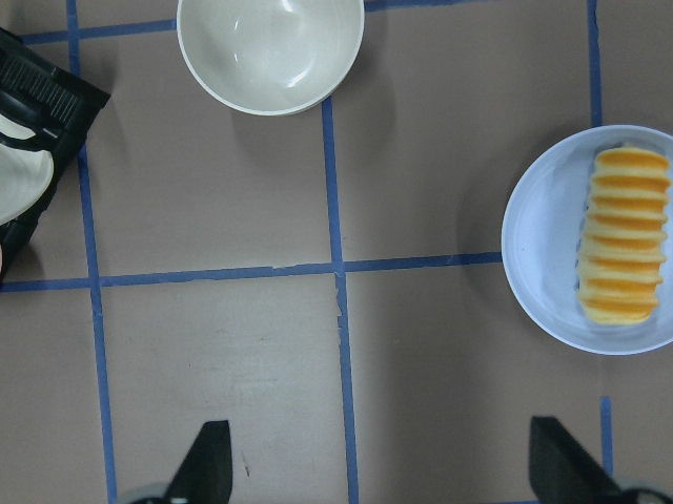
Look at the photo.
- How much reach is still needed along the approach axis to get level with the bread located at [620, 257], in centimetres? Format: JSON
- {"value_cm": 24.8}
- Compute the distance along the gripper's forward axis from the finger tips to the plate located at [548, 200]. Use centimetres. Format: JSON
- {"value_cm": 29.7}
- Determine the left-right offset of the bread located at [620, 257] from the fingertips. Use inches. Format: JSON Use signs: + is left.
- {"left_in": -8.6}
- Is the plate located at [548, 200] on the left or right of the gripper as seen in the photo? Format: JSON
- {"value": "right"}
